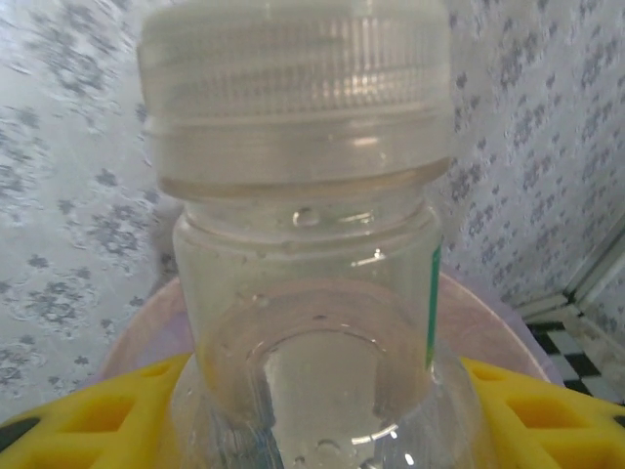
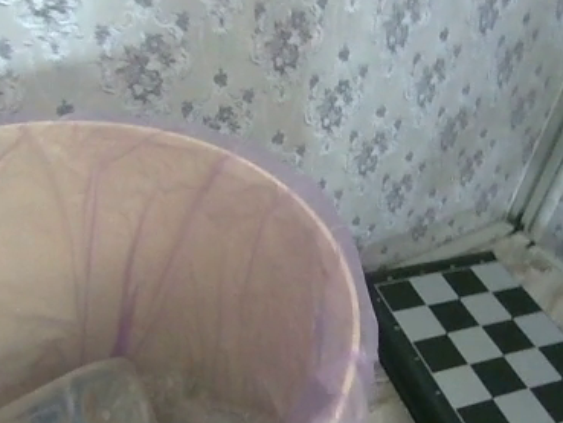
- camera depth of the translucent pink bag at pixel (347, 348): 226 mm
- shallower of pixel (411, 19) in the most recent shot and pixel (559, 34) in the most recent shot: pixel (411, 19) in the most recent shot
